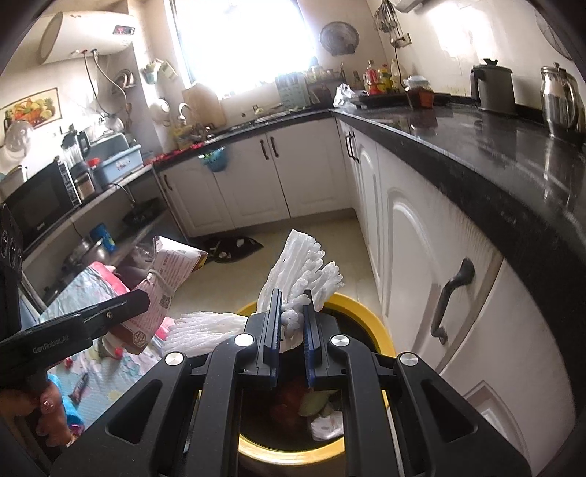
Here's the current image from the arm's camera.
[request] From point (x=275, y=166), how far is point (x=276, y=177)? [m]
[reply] The distance is about 0.067 metres.
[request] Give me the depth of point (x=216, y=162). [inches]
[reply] It's roughly 48.2 inches from the lens.
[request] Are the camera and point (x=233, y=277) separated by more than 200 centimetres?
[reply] No
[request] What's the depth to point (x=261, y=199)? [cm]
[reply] That's 144.0 centimetres.
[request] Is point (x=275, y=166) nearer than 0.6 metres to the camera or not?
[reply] No
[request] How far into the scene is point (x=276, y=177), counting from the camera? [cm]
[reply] Point (x=276, y=177) sits about 134.2 centimetres away.
